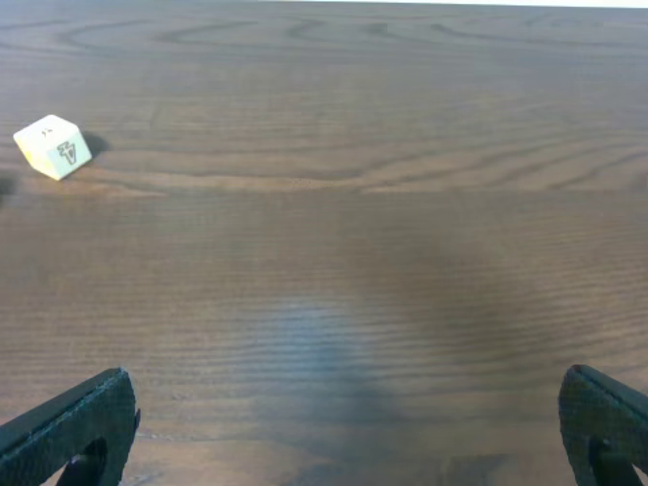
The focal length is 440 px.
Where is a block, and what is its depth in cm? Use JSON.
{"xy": [51, 142], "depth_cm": 29.6}
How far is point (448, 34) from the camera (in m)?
0.491
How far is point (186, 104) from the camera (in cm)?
38.1
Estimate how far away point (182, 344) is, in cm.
23.6
